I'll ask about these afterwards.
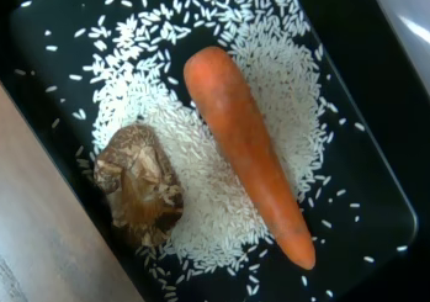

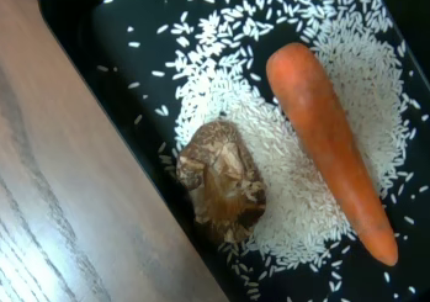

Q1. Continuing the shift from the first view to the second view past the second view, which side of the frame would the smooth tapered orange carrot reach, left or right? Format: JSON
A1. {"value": "right"}

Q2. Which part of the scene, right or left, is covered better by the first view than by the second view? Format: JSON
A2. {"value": "right"}

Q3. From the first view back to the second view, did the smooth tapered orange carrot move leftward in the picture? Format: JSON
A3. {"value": "no"}

